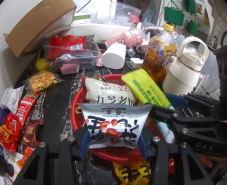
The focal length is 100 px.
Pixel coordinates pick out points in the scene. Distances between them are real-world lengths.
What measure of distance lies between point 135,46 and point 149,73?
0.299 metres

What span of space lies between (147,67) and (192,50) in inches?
6.08

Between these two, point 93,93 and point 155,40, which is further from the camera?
point 155,40

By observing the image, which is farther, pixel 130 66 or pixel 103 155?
pixel 130 66

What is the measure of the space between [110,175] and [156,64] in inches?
11.42

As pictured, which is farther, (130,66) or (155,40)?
(130,66)

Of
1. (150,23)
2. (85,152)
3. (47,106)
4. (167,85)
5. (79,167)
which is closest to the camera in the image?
(85,152)

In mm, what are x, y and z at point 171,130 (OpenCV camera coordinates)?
(63, 40, 89)

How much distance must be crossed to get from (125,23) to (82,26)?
276mm

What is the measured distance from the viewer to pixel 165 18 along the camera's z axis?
1.271 metres

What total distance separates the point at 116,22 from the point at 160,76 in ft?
1.263

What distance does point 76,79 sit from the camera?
0.946 ft

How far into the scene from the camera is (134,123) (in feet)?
0.300

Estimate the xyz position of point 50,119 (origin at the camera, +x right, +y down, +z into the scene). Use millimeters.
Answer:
(-137, 58, 182)

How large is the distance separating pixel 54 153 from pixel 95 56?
1.010 feet

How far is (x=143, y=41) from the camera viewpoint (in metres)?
0.449

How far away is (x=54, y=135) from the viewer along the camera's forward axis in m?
0.158

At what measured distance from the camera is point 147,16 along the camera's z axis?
1.510 metres

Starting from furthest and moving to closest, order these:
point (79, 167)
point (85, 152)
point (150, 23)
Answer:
point (150, 23)
point (79, 167)
point (85, 152)

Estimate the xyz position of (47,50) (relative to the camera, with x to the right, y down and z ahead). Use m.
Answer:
(-0.211, -0.136, 0.249)

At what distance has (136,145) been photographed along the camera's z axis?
0.300 ft

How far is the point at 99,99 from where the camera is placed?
123 millimetres

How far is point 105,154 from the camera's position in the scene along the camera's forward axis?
10.2 cm
